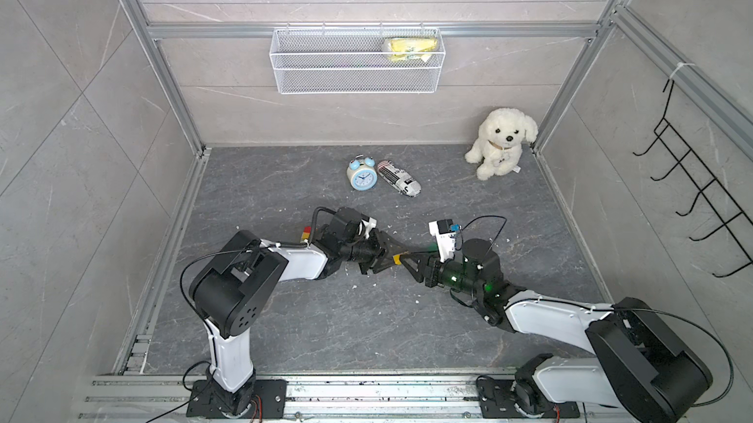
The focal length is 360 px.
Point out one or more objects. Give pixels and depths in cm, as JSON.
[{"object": "white plush dog", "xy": [498, 148], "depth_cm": 106.1}, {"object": "blue alarm clock", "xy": [362, 173], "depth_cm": 106.2}]
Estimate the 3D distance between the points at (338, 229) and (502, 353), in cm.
47.8
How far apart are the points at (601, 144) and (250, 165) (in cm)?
105.1
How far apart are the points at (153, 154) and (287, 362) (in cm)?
67.1
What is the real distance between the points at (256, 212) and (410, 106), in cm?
59.2
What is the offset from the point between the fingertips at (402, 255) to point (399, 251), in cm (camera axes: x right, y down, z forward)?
-1.4, -1.7, -4.1
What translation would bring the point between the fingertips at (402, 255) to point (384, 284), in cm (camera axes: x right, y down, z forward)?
-4.3, 8.3, 3.4
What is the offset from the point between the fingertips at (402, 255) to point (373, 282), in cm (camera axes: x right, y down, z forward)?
-7.0, 7.9, 3.6
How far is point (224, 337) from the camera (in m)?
0.501
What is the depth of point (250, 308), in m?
0.495
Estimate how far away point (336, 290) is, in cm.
90.7
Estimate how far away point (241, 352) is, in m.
0.596
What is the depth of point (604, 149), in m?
0.976
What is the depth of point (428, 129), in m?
1.219
